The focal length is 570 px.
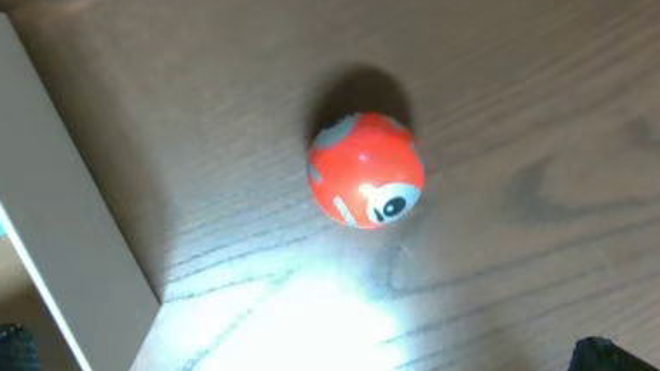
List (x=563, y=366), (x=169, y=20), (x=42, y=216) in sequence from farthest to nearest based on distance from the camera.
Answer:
(x=563, y=366) > (x=169, y=20) > (x=42, y=216)

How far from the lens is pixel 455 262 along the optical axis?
33.8 cm

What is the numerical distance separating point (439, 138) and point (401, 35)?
61 millimetres

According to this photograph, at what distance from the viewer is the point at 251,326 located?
337 mm

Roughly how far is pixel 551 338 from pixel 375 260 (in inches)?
4.71

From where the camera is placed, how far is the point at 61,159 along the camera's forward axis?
286mm

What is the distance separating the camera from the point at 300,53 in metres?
0.308

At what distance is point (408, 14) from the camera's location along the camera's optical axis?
309mm

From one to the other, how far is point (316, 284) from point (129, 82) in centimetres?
15.6

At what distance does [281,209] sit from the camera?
32.4 cm

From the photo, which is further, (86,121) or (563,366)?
(563,366)

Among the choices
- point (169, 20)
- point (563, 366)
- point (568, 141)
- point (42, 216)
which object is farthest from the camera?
point (563, 366)

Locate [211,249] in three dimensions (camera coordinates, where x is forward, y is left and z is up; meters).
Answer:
(0.326, 0.069, -0.037)

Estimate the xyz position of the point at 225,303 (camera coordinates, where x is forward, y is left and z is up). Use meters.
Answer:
(0.333, 0.062, -0.070)

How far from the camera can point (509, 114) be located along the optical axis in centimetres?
32.4

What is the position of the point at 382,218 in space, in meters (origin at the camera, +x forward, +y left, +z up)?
(0.277, -0.025, -0.016)

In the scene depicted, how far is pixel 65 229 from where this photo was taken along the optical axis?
25.5 centimetres

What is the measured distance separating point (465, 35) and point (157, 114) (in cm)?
17.6

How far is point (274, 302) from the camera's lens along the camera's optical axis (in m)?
0.335

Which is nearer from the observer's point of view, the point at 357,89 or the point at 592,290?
the point at 357,89

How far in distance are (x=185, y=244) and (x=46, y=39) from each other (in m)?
0.137

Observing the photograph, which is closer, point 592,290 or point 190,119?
point 190,119

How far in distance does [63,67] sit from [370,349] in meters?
0.240
